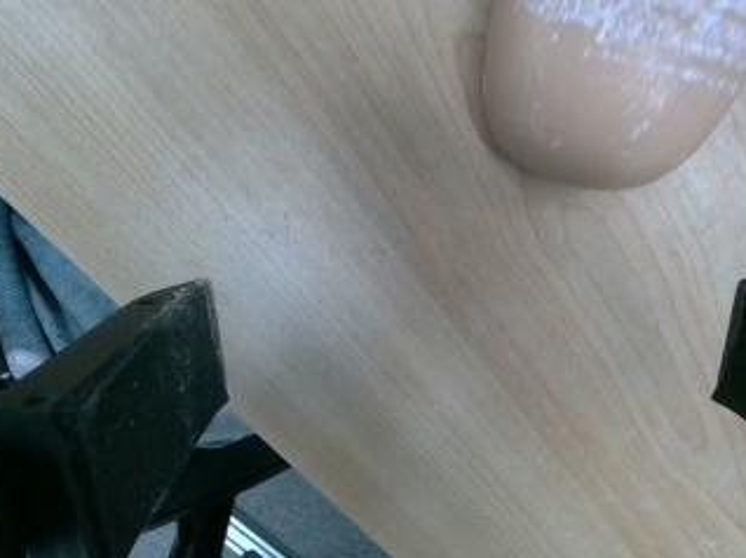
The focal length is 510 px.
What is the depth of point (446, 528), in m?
0.194
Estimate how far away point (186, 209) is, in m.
0.142
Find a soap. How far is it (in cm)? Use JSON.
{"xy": [622, 92], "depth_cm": 10.3}
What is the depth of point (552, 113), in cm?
10.8
